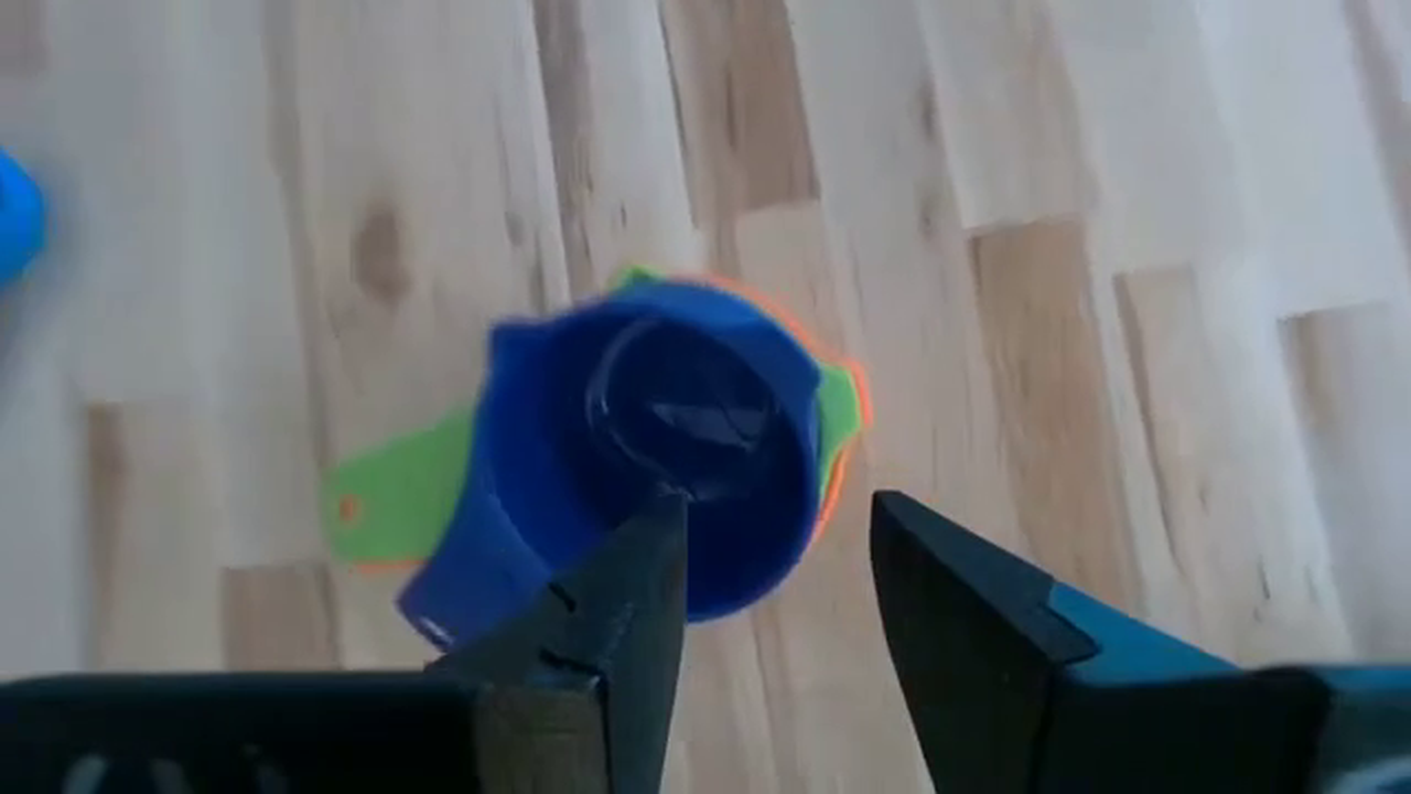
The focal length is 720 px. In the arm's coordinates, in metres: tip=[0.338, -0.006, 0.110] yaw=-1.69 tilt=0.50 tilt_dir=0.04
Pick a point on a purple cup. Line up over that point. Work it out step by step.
Purple cup: at (660, 477)
Going straight down, the gripper lands at: (788, 511)
Error right in the picture ≈ -0.033 m
Error up in the picture ≈ 0.008 m
Picture right, in the arm's axes = (cos(yaw), sin(yaw)) = (cos(-1.69), sin(-1.69)) = (-0.119, -0.993)
Picture up, in the arm's axes = (-sin(yaw), cos(yaw)) = (0.993, -0.119)
Move = error right × picture right + error up × picture up = -0.033 × (-0.119, -0.993) + 0.008 × (0.993, -0.119) = (0.012, 0.032) m
Target = tip + move = (0.338, -0.006) + (0.012, 0.032) = (0.350, 0.026) m
Distance to move = √(0.012² + 0.032²) = 0.034 m
Already lined up (within 0.02 m)? 0.034 ≥ 0.02, so no
